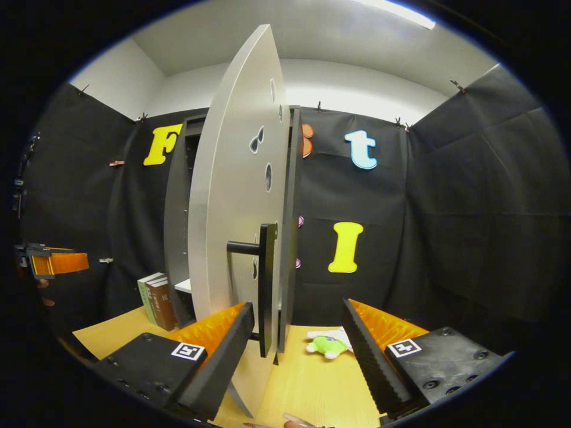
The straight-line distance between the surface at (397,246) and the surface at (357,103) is 1020 millimeters.
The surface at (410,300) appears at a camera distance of 700 millimeters.
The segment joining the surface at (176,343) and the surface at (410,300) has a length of 1005 millimeters.
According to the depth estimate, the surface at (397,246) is 865 millimeters from the camera.
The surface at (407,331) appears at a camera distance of 74 millimeters.
